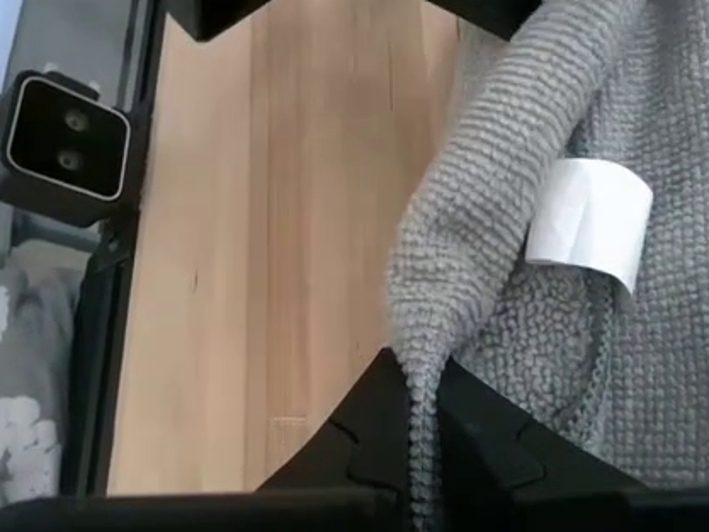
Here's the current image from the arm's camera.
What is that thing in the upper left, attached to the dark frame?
It is a black device with a rounded-square face, a pale border and two small round features that look like lenses or screws.

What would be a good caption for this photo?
A black gripper pinches a textured gray cloth above a wooden tabletop.

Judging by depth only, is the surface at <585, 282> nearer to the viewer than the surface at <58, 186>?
Yes.

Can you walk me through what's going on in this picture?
A black gripper at the bottom of the view is pinching a fold of gray, waffle-textured fabric over a light wooden surface. A white tag stands out against the cloth on the right. Along the left side there is a black frame holding a dark, square-faced device, with some gray and white patterned fabric below it.

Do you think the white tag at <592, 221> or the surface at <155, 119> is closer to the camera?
The white tag at <592, 221>.

